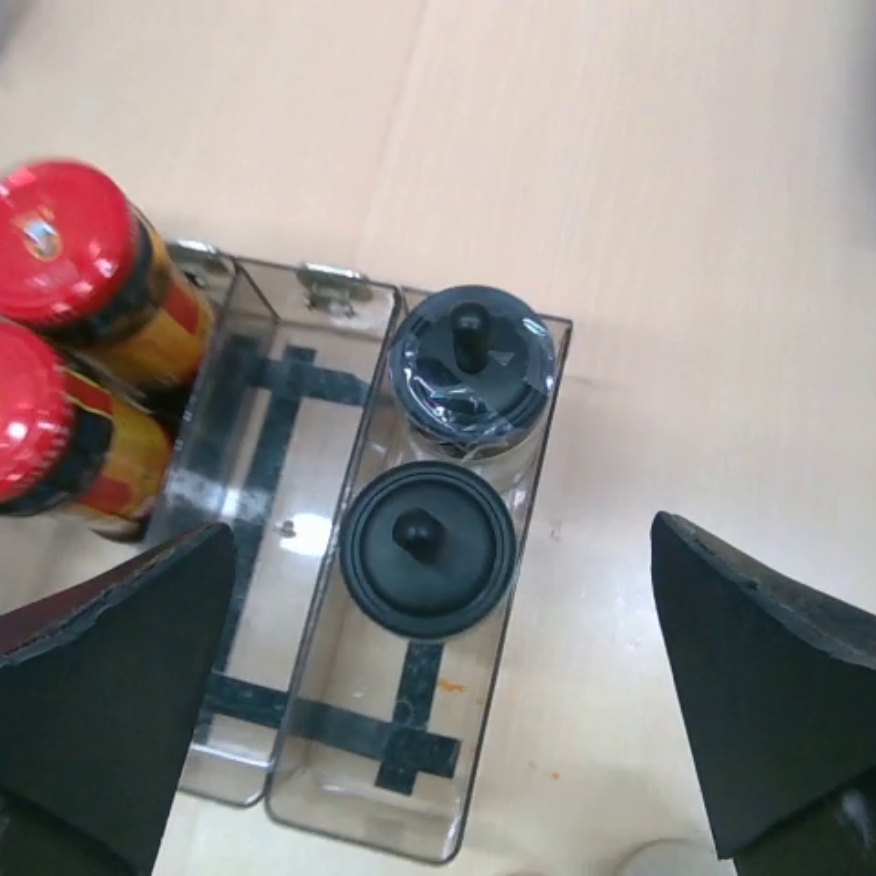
To crop away whatever lies beyond the red-lidded jar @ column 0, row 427, on the side opposite the dark round lid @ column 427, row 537, which edge of the image would you trim, left or right?
(1) left
(2) right
(1) left

If the camera pans steadily, which direction, right or left, keeps the red-lidded jar in view the longest?
(1) left
(2) right
(1) left

